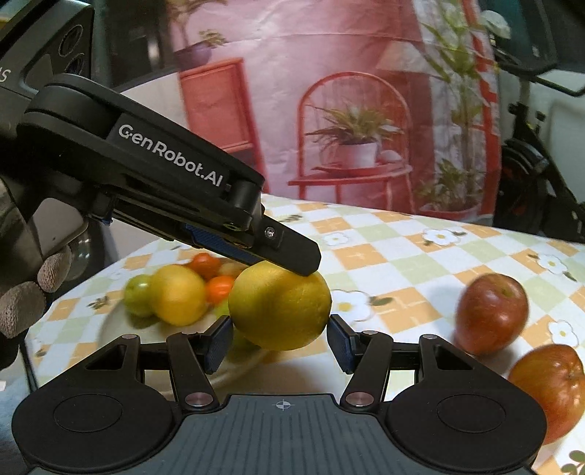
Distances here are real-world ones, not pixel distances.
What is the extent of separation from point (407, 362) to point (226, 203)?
0.080 meters

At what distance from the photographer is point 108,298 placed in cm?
32.6

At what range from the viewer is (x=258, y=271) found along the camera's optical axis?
132 millimetres

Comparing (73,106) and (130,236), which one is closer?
(73,106)

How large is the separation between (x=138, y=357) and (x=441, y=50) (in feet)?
3.810

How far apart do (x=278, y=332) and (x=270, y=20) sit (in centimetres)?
89.2

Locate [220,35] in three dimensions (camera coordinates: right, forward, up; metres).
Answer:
(-0.181, 0.611, 0.665)

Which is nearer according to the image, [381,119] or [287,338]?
[287,338]

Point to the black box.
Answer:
(22,48)

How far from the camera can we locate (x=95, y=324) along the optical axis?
0.903 feet

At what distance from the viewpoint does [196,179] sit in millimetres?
72

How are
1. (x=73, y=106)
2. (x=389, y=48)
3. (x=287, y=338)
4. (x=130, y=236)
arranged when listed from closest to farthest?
(x=73, y=106)
(x=287, y=338)
(x=389, y=48)
(x=130, y=236)

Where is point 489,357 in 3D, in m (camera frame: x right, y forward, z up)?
(0.163, 0.156, -0.080)

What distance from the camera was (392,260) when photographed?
0.307 m

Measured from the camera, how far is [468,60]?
0.661 metres

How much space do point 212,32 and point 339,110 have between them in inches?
18.74

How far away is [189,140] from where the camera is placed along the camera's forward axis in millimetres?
67

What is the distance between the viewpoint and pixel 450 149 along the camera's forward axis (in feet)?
2.754
